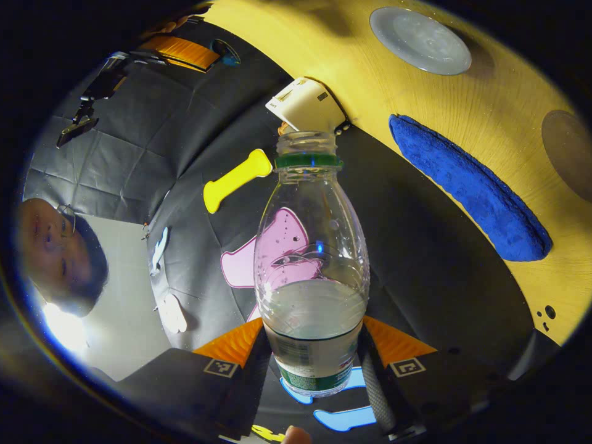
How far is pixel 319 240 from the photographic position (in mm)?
84

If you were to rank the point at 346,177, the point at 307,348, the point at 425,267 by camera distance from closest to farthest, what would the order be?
1. the point at 307,348
2. the point at 425,267
3. the point at 346,177

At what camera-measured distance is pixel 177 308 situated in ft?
2.174

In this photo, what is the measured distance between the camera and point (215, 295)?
569mm

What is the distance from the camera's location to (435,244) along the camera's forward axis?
1.128 feet

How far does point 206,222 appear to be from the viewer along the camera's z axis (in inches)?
27.23

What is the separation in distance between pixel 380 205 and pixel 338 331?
0.403 meters

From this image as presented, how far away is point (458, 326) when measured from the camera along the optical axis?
0.815ft

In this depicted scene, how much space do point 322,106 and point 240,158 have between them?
15.60 inches

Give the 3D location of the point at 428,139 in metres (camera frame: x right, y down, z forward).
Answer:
(0.193, -0.142, 0.225)

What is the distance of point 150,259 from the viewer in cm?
91.0

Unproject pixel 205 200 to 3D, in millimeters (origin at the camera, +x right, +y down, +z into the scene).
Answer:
(-354, -95, 722)

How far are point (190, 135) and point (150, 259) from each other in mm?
853

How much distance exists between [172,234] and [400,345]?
0.975m

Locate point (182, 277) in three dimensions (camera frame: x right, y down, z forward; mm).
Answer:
(-462, 249, 684)

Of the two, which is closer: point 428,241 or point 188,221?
point 428,241

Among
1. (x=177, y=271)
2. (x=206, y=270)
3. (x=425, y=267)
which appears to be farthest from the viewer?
(x=177, y=271)

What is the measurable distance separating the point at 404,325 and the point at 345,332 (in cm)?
34.0

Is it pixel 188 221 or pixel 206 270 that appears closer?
pixel 206 270

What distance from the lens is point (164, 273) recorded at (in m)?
0.776

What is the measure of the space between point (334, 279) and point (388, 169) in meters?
0.465

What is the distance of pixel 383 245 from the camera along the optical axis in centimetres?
39.6

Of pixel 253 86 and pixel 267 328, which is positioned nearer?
pixel 267 328
